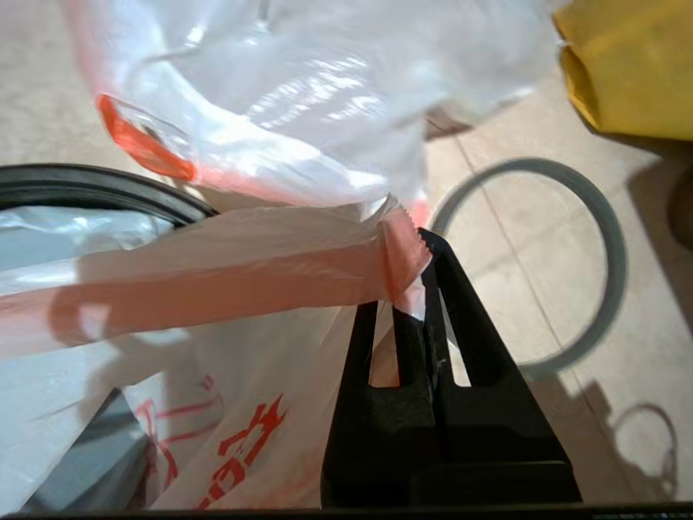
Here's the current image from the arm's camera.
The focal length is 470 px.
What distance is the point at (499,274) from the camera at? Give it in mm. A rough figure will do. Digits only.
548
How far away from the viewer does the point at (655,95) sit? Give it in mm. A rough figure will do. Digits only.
478
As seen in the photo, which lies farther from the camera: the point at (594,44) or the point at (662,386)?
point at (662,386)
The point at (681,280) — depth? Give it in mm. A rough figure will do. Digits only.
592
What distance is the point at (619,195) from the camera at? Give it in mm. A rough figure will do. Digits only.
575
